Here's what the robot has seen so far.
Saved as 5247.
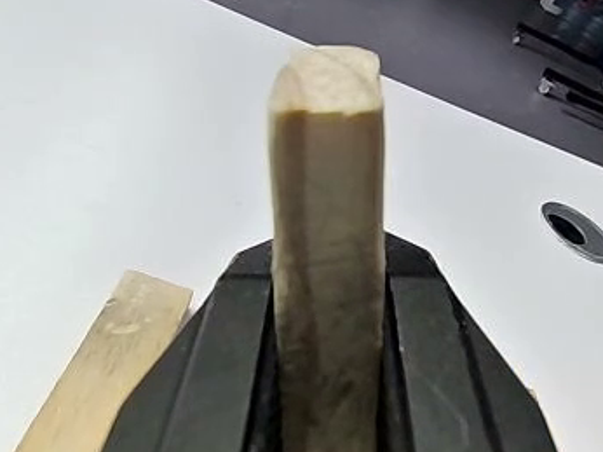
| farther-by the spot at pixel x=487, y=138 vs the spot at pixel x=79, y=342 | 9.3 inches |
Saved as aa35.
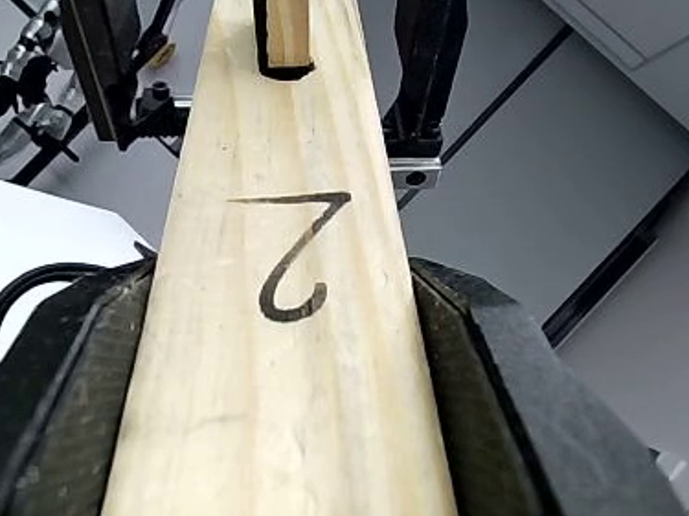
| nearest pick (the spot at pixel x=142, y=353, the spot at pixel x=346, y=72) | the spot at pixel x=142, y=353 |
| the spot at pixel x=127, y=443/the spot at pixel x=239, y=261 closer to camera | the spot at pixel x=127, y=443 |
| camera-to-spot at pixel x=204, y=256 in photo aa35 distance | 3.7 inches |
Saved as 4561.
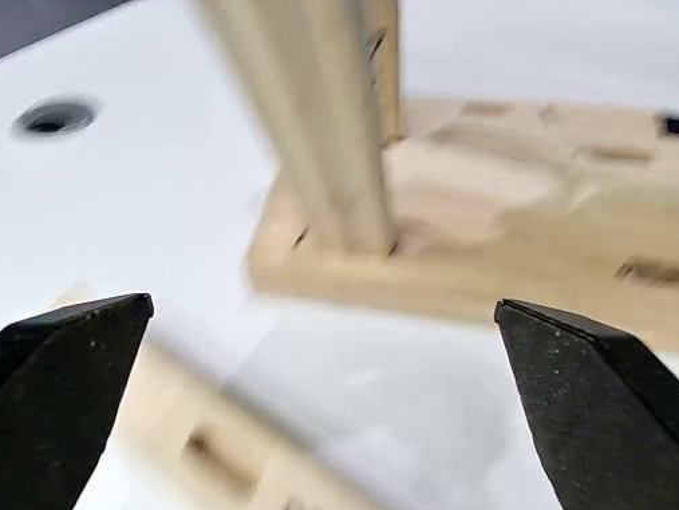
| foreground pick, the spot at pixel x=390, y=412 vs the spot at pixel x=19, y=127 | the spot at pixel x=390, y=412 |
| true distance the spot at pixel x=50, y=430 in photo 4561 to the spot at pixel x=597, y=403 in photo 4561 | 3.4 inches |
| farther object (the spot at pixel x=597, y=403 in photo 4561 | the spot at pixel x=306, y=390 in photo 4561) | the spot at pixel x=306, y=390 in photo 4561 |
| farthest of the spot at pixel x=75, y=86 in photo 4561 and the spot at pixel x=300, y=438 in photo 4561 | the spot at pixel x=75, y=86 in photo 4561 |
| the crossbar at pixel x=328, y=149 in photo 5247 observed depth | 2.2 inches |
